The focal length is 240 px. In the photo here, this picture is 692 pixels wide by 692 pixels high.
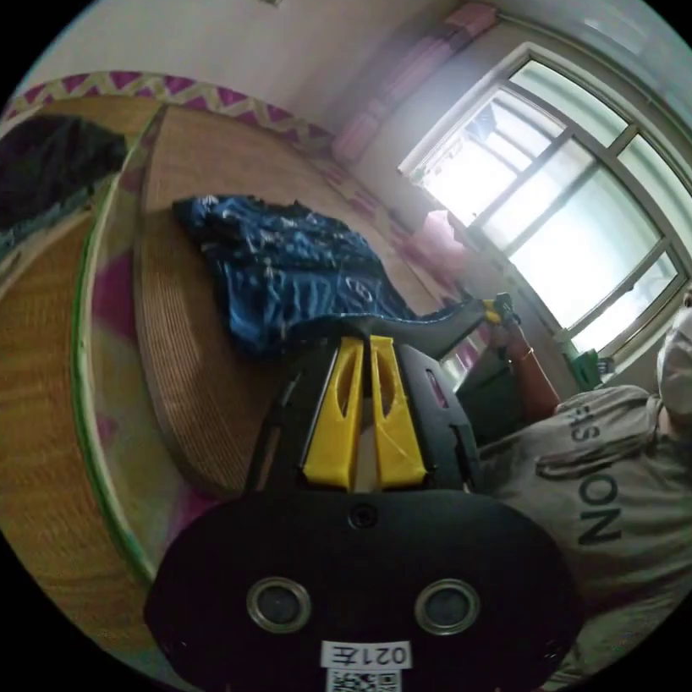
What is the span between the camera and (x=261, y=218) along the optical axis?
0.549m

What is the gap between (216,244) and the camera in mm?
443

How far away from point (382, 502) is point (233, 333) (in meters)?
0.371

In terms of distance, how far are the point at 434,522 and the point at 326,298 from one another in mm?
543

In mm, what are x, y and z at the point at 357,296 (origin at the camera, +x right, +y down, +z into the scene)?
(31, -137, 648)

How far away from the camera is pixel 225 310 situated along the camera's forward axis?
39.3 cm

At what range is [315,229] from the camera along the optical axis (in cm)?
67.6

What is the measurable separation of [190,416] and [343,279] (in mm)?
502

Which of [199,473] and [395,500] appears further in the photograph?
[199,473]

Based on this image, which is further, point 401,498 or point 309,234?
point 309,234

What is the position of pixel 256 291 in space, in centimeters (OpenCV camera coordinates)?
(-17.6, -10.4, 44.2)

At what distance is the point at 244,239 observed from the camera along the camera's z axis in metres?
0.465

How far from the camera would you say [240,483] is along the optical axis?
259 millimetres

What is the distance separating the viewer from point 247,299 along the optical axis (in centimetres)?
42.2

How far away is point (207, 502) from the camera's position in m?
0.235

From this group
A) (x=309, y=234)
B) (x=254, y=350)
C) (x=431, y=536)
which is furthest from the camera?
(x=309, y=234)

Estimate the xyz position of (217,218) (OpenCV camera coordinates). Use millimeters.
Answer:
(-295, -277, 448)

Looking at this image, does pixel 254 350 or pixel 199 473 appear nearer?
pixel 199 473

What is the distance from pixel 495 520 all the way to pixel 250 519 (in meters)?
0.060

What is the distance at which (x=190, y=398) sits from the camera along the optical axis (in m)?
0.289

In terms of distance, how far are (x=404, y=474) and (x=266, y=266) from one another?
0.510 meters

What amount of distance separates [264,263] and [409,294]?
0.590 m

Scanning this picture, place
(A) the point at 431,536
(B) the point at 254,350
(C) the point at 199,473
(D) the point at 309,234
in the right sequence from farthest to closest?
(D) the point at 309,234, (B) the point at 254,350, (C) the point at 199,473, (A) the point at 431,536
